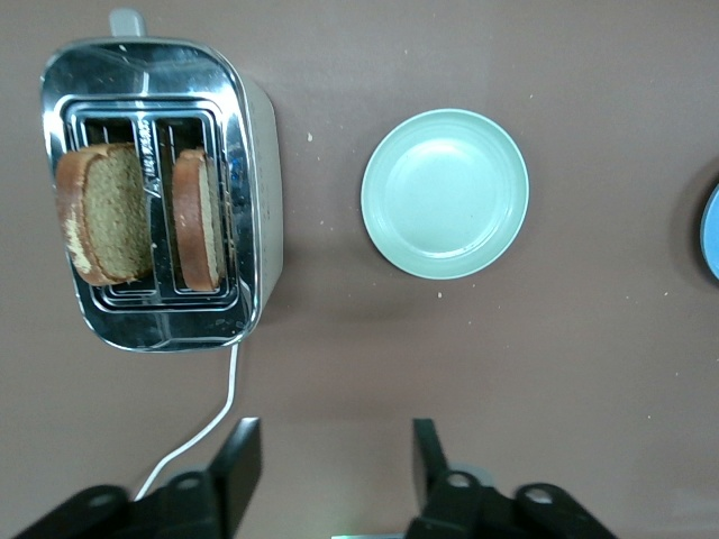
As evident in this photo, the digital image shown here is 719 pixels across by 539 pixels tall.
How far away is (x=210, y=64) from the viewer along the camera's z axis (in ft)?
1.03

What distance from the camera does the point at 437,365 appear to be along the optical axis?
59.2cm

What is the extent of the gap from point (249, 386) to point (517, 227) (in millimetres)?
401

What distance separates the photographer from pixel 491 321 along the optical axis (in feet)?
1.90

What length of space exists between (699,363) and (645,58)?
424 millimetres

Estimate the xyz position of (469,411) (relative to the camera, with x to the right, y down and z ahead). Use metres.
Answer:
(0.150, 0.194, 0.615)

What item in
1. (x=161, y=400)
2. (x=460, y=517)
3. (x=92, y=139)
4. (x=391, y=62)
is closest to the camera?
(x=460, y=517)

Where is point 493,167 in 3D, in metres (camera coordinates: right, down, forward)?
(0.155, -0.127, 0.516)

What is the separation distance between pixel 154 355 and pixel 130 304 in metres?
0.23

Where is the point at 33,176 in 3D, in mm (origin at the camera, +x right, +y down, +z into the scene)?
(-379, -112, 496)

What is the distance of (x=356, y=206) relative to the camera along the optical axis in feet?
1.73

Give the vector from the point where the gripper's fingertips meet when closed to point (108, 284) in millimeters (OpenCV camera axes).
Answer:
(-183, -54, 163)

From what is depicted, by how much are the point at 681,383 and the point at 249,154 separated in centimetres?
66.8

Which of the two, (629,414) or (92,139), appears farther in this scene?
(629,414)

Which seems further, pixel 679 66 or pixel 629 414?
pixel 629 414

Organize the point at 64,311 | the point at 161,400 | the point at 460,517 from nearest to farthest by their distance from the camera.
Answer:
the point at 460,517, the point at 64,311, the point at 161,400

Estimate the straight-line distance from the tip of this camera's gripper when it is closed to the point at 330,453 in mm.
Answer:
495

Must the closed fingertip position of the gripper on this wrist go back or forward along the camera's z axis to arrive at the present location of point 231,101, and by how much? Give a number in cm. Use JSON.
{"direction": "forward", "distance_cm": 15.9}

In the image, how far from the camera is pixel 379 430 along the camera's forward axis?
2.013 feet

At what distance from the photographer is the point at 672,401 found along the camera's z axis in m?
0.63

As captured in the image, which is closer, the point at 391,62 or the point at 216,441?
the point at 391,62

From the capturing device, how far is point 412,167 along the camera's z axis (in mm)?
513

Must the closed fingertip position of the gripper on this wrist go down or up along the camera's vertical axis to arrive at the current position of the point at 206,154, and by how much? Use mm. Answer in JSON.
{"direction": "up", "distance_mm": 154}

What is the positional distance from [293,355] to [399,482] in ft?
0.84

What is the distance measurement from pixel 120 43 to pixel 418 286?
1.298 feet

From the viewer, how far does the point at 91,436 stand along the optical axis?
58.9 cm

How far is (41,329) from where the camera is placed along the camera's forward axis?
0.55 m
